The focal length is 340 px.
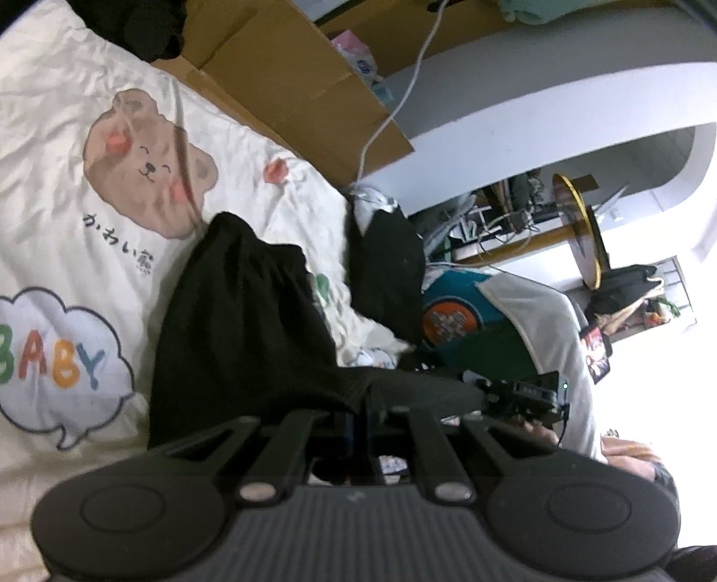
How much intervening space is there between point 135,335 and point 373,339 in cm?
46.1

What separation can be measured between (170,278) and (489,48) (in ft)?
2.924

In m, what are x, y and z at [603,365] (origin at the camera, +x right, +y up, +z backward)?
(0.637, -0.130, -0.669)

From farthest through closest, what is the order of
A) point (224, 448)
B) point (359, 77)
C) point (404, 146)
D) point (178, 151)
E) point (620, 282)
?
1. point (620, 282)
2. point (404, 146)
3. point (359, 77)
4. point (178, 151)
5. point (224, 448)

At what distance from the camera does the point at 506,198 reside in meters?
0.938

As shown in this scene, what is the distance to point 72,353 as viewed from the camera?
21.4cm

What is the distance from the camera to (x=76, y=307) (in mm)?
227

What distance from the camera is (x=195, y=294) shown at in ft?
1.043

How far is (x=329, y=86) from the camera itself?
518mm

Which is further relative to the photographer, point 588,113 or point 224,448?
point 588,113

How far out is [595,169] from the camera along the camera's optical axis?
8.821 feet

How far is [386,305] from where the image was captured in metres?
0.671

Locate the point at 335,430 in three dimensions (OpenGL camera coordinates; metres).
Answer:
(-0.006, -0.035, -0.096)

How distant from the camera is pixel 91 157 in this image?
251mm

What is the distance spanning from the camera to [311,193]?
0.608m

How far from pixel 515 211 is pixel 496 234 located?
0.528 ft

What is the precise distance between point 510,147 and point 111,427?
0.870 metres

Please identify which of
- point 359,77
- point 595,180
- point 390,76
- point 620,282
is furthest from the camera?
point 595,180

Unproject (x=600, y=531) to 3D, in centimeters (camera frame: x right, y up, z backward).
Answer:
(4.3, -3.8, -3.7)

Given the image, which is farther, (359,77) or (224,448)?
(359,77)

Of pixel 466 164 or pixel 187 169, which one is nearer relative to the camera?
pixel 187 169

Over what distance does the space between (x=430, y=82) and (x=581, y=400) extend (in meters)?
0.828

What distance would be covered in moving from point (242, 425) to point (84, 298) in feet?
0.884
